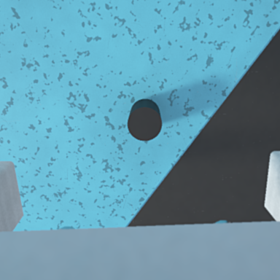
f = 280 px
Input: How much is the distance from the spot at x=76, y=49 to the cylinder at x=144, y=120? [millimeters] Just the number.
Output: 90
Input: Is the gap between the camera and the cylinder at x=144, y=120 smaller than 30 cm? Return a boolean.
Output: True
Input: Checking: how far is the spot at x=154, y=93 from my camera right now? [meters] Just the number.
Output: 0.256
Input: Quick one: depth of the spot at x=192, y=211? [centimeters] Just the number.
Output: 130.6
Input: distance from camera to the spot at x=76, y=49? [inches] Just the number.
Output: 9.7
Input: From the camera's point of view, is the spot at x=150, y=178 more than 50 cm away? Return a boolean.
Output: False
